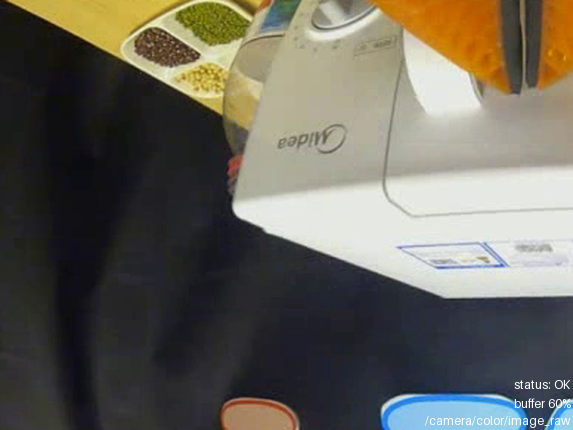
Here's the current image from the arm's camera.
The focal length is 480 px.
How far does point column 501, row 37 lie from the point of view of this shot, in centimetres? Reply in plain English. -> Roughly 10.8 cm.
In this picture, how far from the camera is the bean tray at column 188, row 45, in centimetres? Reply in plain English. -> I'd estimate 44.2 cm.
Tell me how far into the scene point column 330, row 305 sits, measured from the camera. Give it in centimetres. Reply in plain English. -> About 54.8 cm.
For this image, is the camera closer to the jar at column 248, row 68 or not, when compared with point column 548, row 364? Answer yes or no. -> yes
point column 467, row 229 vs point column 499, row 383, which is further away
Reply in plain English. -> Point column 499, row 383 is deeper.
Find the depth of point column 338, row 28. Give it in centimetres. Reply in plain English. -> That's 21.0 cm.
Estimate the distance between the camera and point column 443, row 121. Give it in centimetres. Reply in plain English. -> Depth: 15.7 cm.
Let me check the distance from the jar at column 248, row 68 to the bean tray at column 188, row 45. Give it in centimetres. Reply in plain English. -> Somewhere around 20.7 cm.
